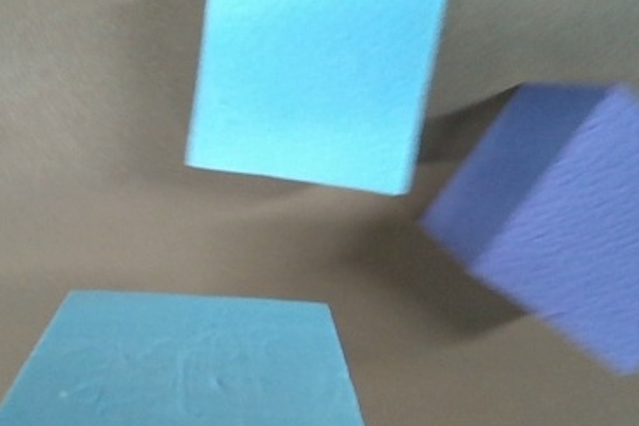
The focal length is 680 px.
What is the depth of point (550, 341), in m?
0.259
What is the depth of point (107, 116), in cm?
24.0
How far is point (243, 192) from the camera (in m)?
0.246
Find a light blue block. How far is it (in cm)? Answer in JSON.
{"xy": [322, 30], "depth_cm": 17.2}
